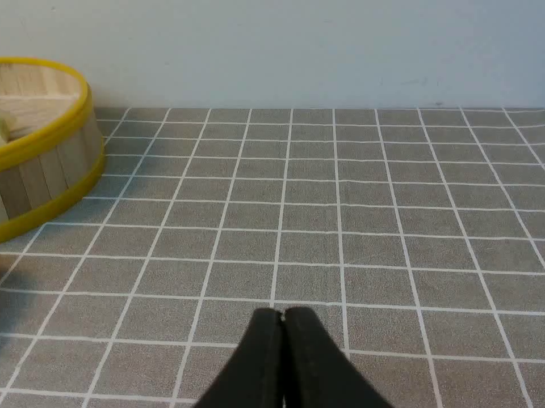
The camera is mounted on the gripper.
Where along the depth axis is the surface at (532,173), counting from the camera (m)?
I'd estimate 0.476 metres.

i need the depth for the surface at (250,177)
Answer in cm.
47.9 centimetres or so.

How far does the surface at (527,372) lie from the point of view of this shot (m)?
0.292 metres.

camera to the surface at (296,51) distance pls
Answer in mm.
The depth is 575 millimetres.

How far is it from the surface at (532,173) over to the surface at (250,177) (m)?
About 0.258 metres, straight-line.

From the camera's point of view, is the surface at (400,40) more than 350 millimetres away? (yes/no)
Yes

